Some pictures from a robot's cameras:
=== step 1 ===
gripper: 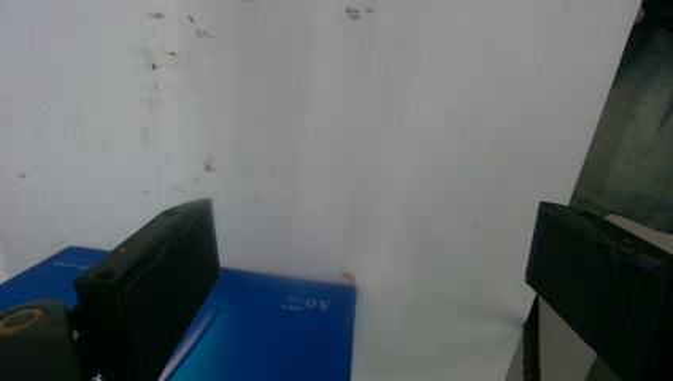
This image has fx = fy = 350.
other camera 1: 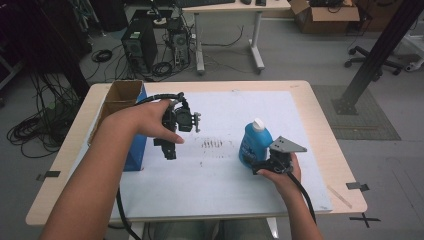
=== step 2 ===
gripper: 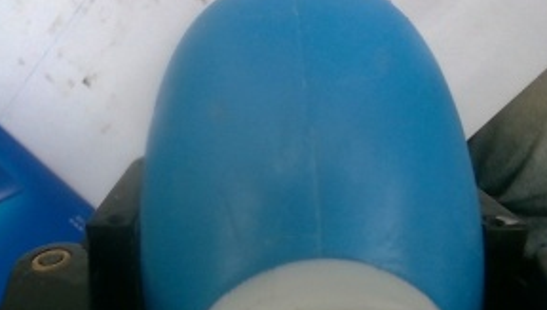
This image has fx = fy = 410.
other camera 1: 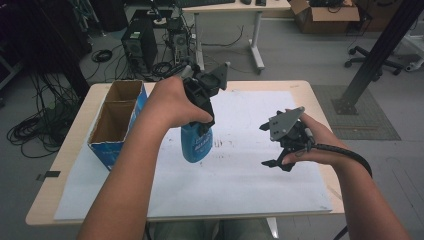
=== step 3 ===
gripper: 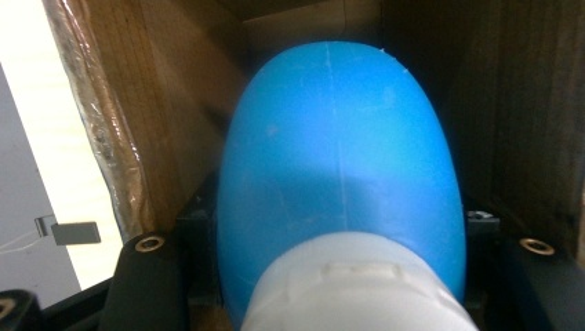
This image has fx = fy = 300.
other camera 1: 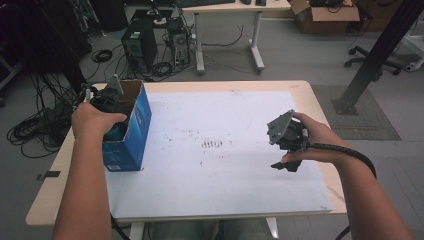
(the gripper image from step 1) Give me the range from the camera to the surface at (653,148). 12.3in
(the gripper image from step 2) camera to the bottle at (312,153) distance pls 2.7in
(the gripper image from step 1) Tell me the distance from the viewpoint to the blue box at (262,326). 8.8in
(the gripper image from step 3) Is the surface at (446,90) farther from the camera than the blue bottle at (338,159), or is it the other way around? the surface at (446,90)
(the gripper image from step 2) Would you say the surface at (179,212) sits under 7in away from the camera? yes
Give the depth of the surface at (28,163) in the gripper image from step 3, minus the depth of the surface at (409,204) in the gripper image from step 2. 8.4in
